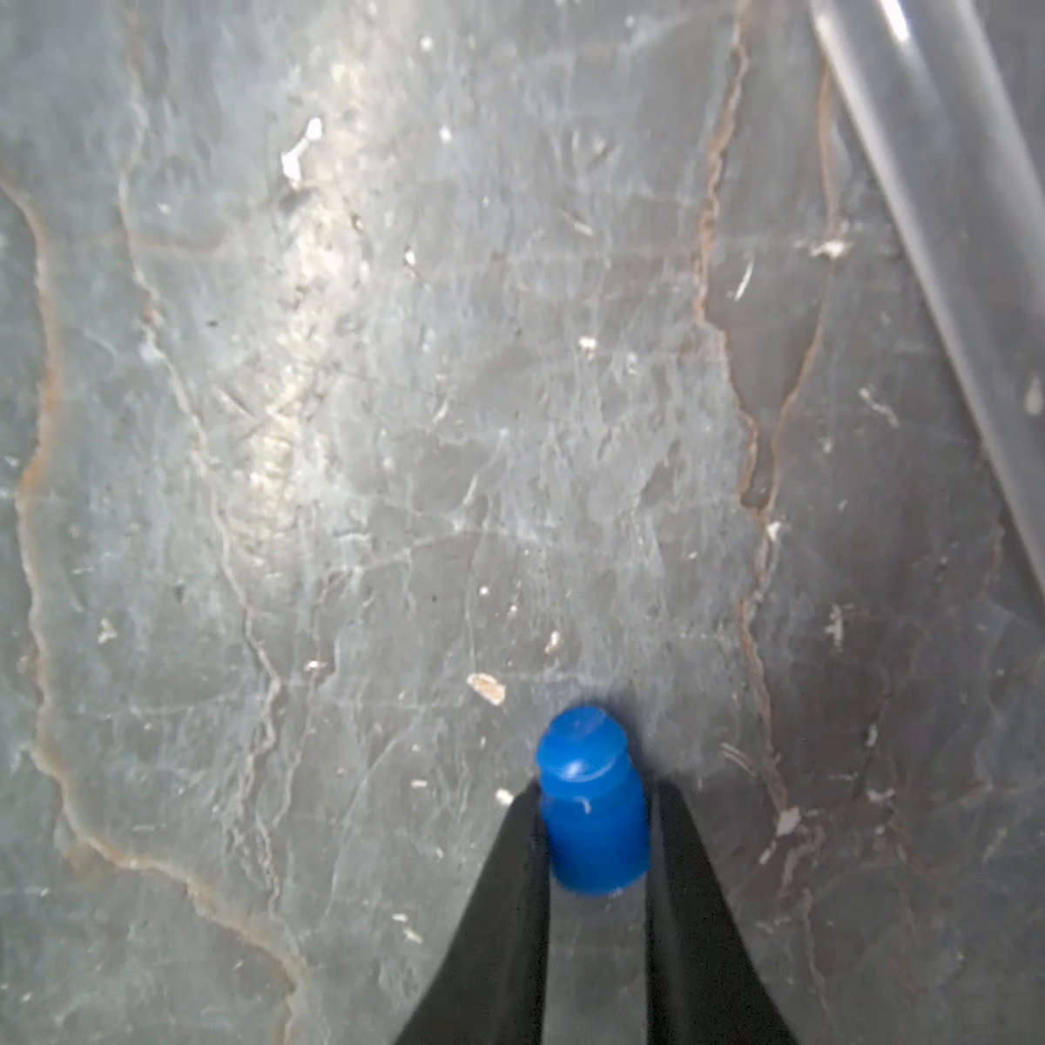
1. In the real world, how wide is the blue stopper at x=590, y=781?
~1.6 centimetres.
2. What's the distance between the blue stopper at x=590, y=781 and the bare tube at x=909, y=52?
~10.1 centimetres.
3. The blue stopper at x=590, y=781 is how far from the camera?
~8.7 centimetres.
